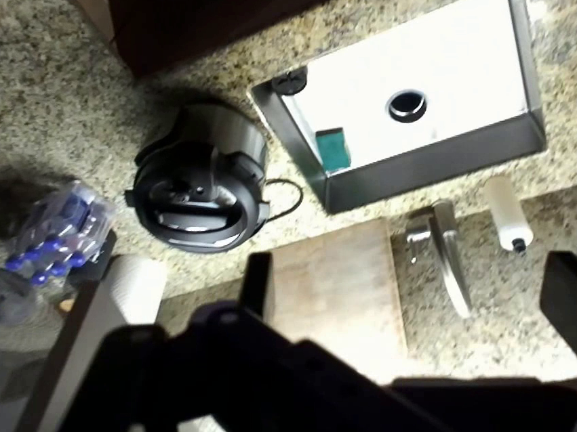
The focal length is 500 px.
**Question:** please estimate depth for the spot at pixel (504, 170)
**Answer:** 108.2 cm.

**Question:** How far from the camera would you say the black pressure cooker at (200, 189) is?
**Answer:** 83.7 cm.

**Question:** Find the real distance, not the image one, between the sink faucet at (447, 257) and the black pressure cooker at (200, 189).
**Answer:** 44.6 cm.

**Question:** Is the spot at pixel (386, 123) nearer to the camera than the sink faucet at (447, 257), or the other way round?
**Answer:** The sink faucet at (447, 257).

**Question:** Quick sanity check: the spot at pixel (390, 257) more than 64 cm out from the camera? Answer yes or no.
**Answer:** Yes.

